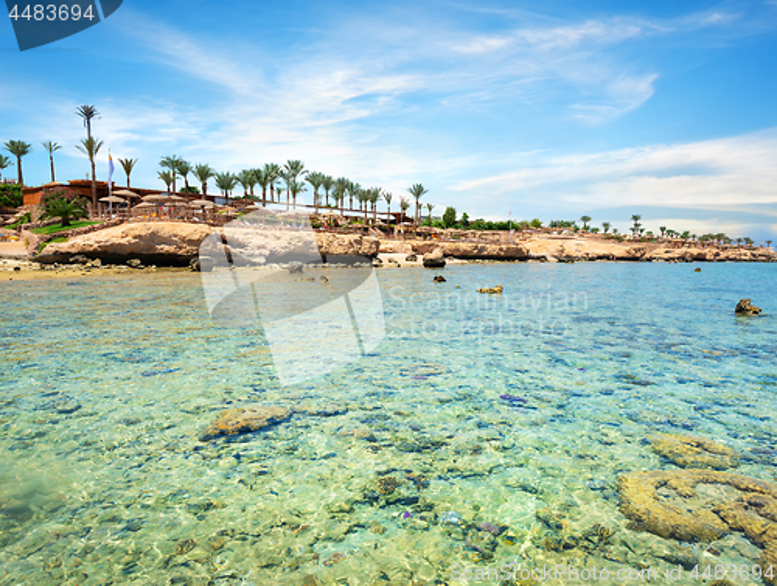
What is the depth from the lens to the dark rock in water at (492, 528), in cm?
345.7
